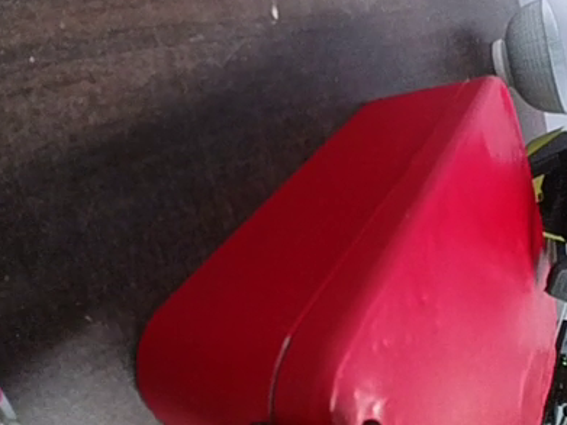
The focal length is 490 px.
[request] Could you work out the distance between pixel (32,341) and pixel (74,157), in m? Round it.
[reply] Estimated: 0.05 m.
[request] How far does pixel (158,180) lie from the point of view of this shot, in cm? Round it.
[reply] Roughly 14 cm from the viewpoint.
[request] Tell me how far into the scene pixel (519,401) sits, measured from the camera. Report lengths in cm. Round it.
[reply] Around 18 cm.
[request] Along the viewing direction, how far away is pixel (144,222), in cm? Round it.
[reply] I'd say 13 cm.
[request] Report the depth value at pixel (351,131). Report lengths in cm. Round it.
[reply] Around 19 cm.
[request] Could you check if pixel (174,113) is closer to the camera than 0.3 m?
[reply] Yes
